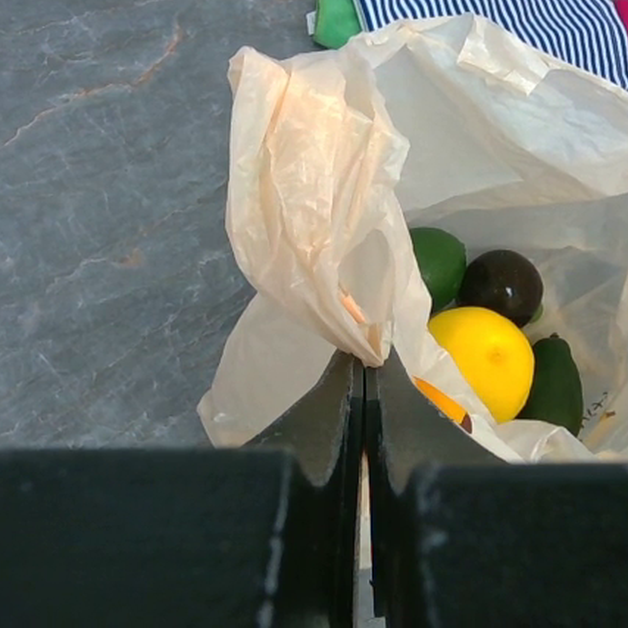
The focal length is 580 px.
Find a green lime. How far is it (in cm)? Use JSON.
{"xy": [436, 263], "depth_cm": 41.8}
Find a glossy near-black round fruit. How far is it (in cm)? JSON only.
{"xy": [500, 286], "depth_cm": 42.4}
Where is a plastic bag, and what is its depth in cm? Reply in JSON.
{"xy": [541, 143], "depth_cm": 24.8}
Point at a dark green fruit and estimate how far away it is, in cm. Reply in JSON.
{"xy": [556, 381], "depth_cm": 40.9}
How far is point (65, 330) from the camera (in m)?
0.40
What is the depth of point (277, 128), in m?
0.12
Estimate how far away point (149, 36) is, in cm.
49.2
